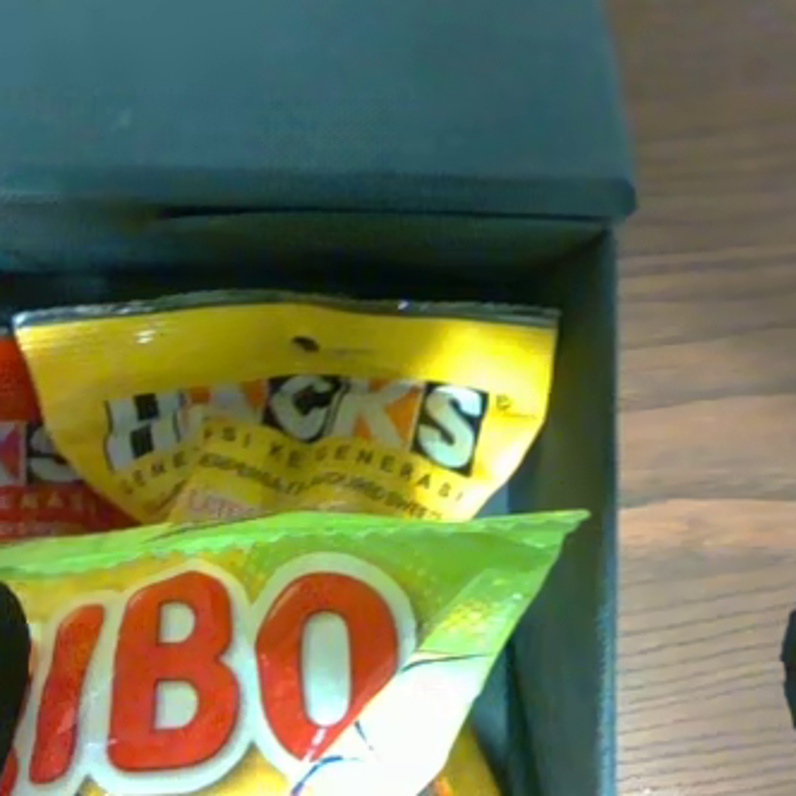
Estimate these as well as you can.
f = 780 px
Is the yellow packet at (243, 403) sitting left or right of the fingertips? left
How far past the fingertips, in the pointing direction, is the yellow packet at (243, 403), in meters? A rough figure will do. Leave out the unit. 0.08
